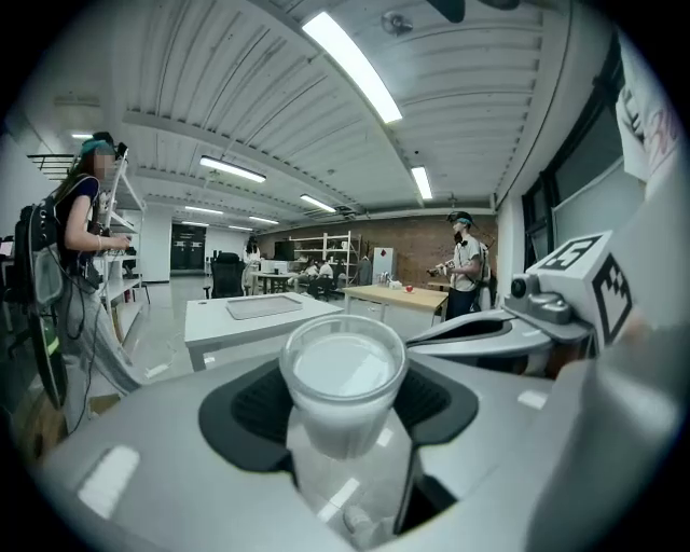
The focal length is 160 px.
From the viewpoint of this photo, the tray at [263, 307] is 77 cm away.
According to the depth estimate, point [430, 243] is 377 cm from the camera.
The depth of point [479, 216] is 308 cm.
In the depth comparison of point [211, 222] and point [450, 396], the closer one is point [450, 396].
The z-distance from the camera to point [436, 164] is 214 cm.
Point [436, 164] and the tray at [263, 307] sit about 306 cm from each other.
